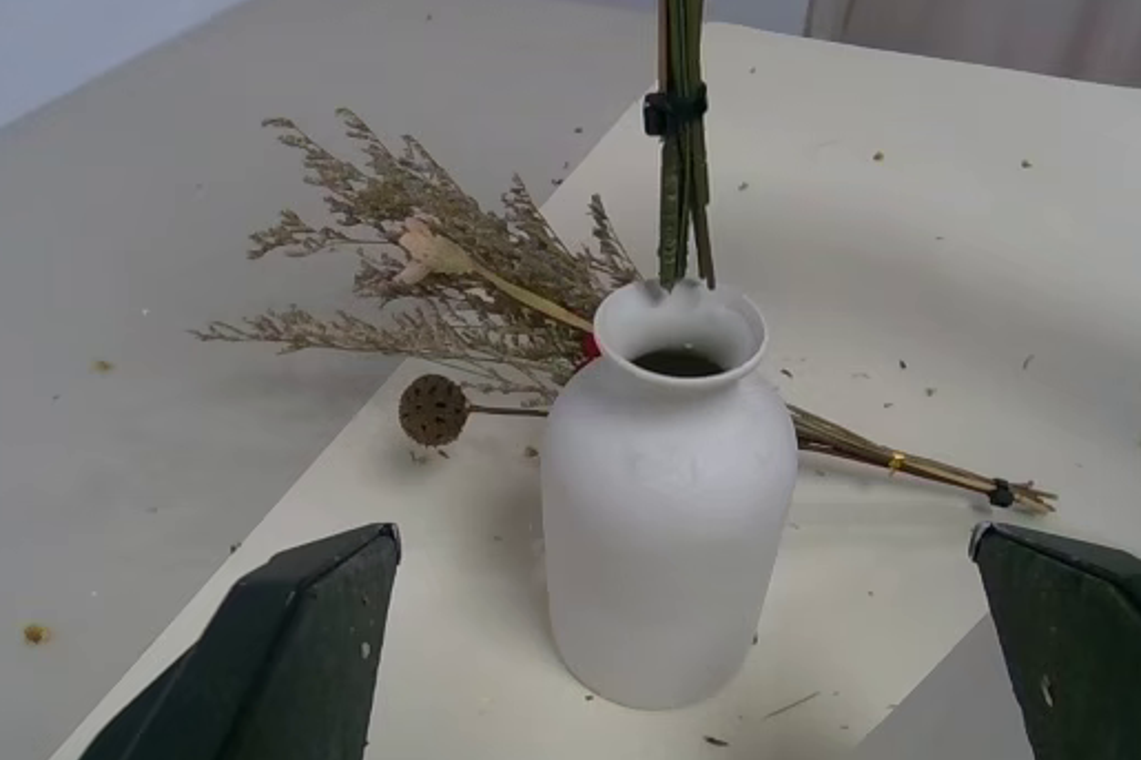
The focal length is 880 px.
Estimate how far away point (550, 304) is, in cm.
32.1
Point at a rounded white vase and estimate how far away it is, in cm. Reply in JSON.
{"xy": [672, 446], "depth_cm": 21.9}
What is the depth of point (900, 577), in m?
0.330
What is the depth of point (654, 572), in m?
0.237
